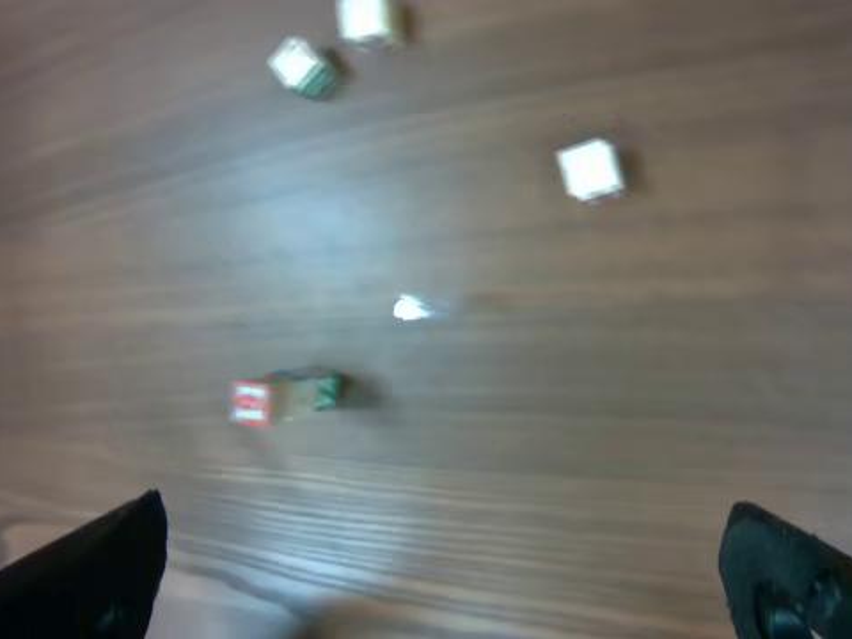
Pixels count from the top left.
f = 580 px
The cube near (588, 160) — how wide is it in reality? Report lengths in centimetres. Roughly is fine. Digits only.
4
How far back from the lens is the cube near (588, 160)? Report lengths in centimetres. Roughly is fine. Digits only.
38
